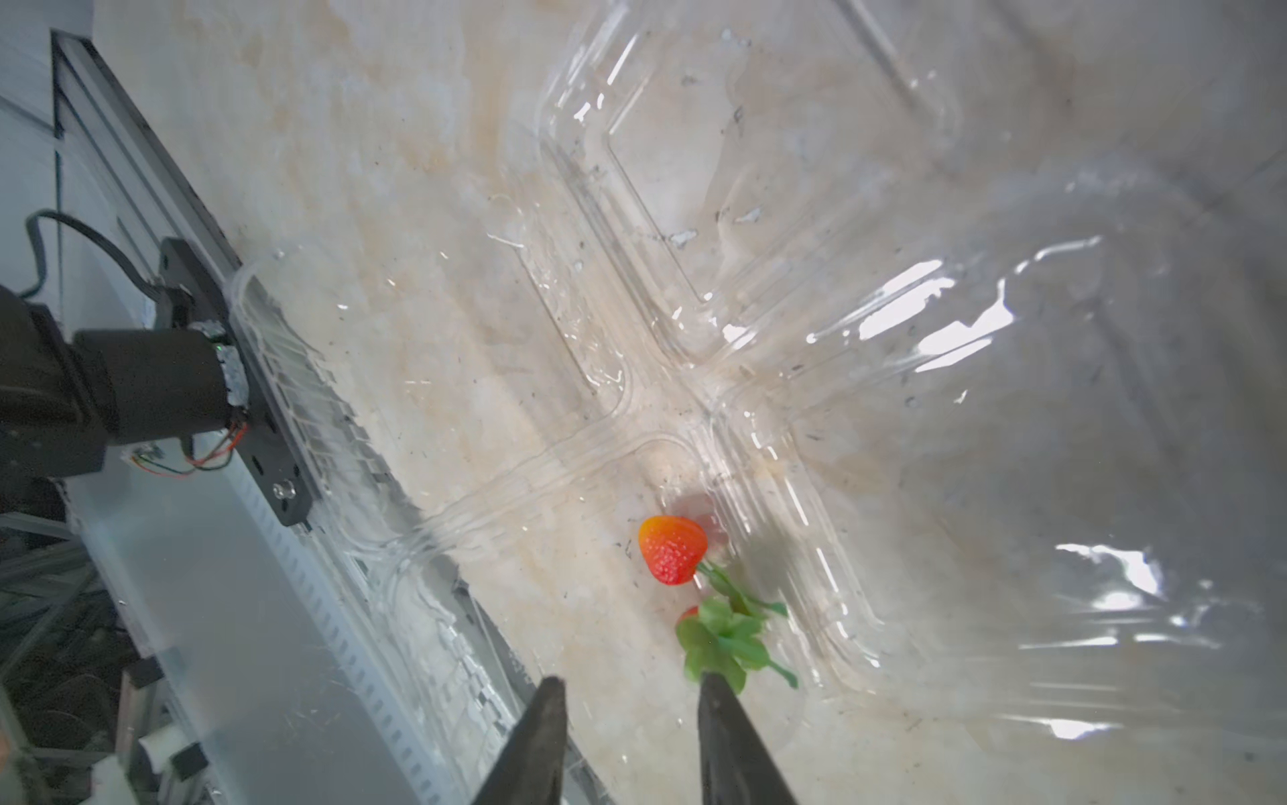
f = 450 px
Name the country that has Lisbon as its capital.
Portugal
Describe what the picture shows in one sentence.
A gripper's dark fingers reach toward two toy-like strawberries with green stems and leaves among clear plastic trays on a mottled beige surface.
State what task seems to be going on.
Picking or placing strawberries
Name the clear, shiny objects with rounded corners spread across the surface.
Clear plastic trays
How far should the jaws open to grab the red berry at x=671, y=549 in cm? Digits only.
2.2
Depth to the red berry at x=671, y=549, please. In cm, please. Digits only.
14.8
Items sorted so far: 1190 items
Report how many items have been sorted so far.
So far, 1190 items have been sorted.
